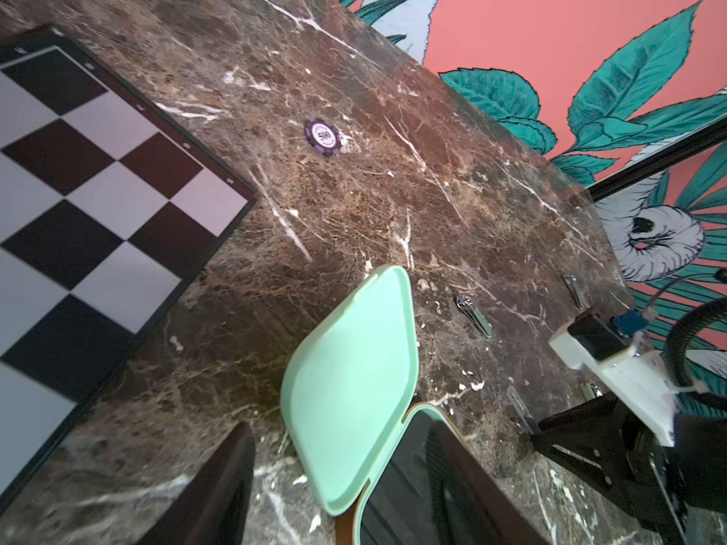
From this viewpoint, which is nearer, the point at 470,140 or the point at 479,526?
the point at 479,526

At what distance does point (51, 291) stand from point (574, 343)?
0.331 m

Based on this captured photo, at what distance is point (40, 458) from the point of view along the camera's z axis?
10.4 centimetres

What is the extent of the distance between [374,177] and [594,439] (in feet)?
0.927

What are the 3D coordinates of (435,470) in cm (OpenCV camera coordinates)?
(2.0, 5.4, 9.2)

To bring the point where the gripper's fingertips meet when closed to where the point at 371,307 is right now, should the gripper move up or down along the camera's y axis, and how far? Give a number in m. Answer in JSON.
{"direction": "up", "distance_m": 0.029}

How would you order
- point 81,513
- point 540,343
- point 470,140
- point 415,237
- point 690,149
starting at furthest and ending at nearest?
point 690,149
point 470,140
point 540,343
point 415,237
point 81,513

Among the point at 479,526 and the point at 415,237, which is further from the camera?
the point at 415,237

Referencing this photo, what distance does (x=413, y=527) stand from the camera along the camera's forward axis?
19.9 centimetres

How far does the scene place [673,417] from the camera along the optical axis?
0.231 metres

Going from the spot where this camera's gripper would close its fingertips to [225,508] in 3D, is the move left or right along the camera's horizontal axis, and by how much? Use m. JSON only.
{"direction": "left", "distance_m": 0.024}

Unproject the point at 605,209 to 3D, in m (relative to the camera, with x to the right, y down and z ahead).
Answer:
(0.604, -0.149, 0.819)

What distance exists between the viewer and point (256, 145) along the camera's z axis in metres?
0.245

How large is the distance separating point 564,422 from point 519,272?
0.639 ft

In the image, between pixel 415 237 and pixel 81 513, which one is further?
pixel 415 237

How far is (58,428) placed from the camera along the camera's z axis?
108mm

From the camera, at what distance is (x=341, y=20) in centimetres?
39.8

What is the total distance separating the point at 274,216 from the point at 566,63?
0.606 metres

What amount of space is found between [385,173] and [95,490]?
1.045 ft

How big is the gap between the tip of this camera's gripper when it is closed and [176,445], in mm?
108

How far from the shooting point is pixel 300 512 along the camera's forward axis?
17.5 cm

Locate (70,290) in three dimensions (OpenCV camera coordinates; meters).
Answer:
(-0.128, 0.007, 0.123)

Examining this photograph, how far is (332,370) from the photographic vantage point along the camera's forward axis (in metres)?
0.157

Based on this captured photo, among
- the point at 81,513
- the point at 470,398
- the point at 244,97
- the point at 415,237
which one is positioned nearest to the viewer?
the point at 81,513

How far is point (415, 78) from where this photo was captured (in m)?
0.465

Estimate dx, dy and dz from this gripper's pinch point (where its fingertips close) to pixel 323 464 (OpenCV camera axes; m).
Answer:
(-0.013, 0.045, 0.063)

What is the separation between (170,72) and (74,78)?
0.272 ft
